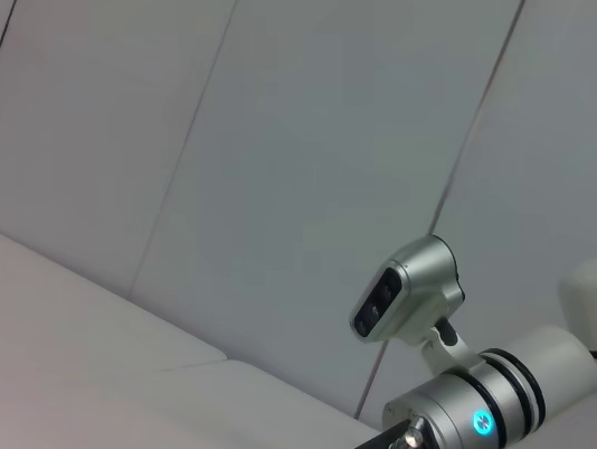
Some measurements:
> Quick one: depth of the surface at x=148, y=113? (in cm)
Its depth is about 101.0 cm.
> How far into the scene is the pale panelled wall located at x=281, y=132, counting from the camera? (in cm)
Around 93.3 cm.
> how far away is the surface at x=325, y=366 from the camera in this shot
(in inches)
34.8 in from the camera.
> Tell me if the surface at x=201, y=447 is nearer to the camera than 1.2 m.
Yep
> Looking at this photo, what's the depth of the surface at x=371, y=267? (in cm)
I'd estimate 87.2 cm.
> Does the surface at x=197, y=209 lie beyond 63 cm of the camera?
Yep
